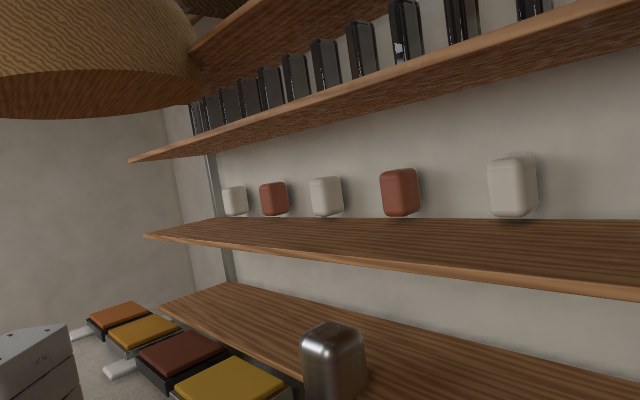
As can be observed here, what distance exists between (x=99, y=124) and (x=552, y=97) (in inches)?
184.55

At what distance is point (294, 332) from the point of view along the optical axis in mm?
1906

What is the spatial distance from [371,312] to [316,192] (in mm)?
683

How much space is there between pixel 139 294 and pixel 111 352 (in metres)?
2.492

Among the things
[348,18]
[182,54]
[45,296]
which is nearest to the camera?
[348,18]

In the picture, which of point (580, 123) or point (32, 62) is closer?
point (580, 123)

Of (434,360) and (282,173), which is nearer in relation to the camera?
(434,360)

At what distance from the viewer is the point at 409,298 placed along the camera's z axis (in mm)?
1821

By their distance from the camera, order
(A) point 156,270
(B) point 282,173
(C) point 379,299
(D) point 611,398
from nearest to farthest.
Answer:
(D) point 611,398, (C) point 379,299, (B) point 282,173, (A) point 156,270

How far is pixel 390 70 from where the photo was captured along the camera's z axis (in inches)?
38.16

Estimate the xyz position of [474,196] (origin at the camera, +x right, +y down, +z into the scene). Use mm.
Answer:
(589, -13, 1501)

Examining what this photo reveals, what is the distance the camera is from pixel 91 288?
14.595 ft

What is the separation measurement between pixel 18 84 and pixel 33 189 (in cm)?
331.0

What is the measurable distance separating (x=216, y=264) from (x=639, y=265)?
14.371 feet

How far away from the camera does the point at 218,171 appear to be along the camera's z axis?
9.657 ft

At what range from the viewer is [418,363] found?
57.77 inches

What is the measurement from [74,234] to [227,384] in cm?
357.2

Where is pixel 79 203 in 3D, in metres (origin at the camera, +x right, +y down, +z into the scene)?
(-2.683, 0.039, 4.394)

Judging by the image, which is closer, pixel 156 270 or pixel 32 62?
pixel 32 62

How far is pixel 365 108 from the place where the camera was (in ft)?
4.980

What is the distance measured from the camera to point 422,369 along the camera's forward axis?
1424 millimetres

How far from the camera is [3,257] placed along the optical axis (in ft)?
12.932

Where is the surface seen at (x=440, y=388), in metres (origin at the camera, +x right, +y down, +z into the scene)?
(0.397, 0.621, 1.298)
